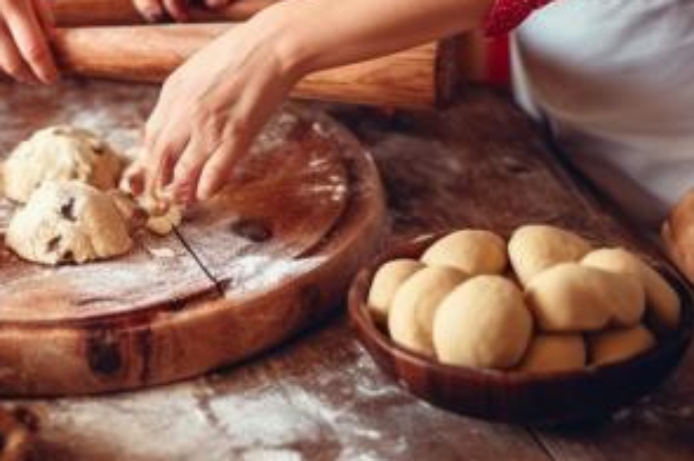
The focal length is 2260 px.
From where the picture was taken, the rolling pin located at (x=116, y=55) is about 165cm away.
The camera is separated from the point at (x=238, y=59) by 148cm.
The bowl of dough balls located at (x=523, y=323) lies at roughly 129cm from the camera.
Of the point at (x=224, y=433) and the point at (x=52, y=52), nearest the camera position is the point at (x=224, y=433).
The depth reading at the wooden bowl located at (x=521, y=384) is 128cm.
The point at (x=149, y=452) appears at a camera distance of 134cm.
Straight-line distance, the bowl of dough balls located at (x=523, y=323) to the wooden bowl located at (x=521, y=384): 3cm.
